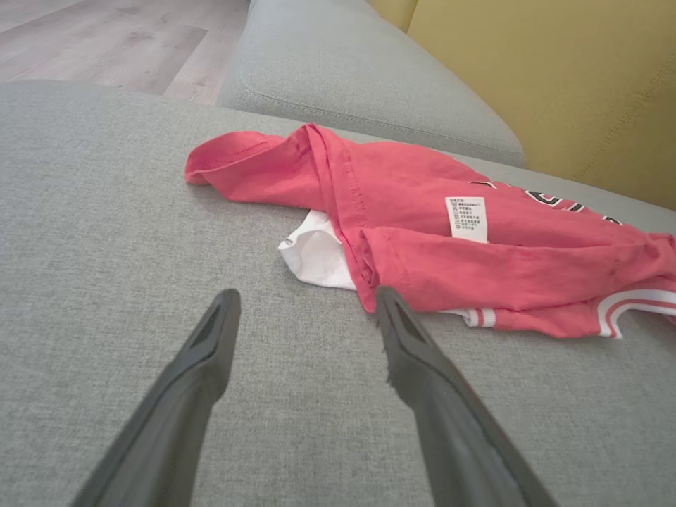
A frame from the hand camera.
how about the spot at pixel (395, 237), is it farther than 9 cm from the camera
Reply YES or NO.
YES
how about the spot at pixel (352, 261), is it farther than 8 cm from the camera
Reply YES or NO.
YES
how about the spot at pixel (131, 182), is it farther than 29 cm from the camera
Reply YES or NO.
NO
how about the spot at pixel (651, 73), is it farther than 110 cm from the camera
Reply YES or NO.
NO
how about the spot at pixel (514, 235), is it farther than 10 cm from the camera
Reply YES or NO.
YES
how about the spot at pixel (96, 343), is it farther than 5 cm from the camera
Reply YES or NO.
YES
